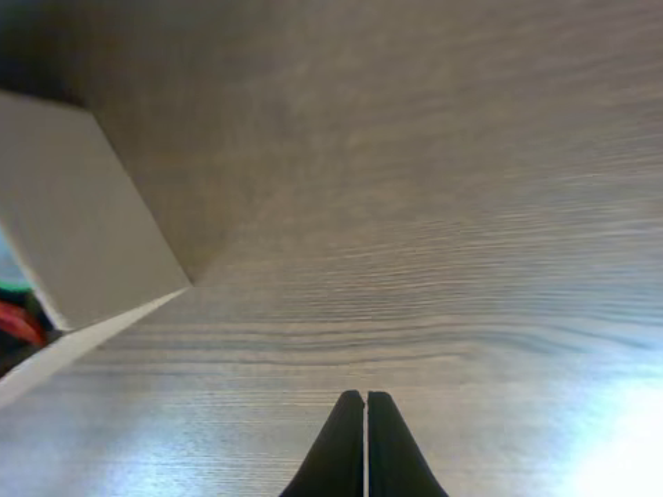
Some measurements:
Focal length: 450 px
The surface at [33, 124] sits 10.1 inches from the camera.
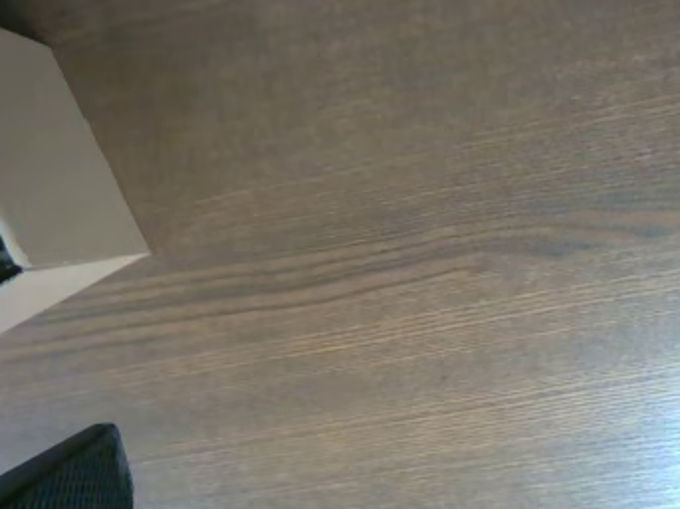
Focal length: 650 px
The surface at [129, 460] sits 15.7 inches from the camera.
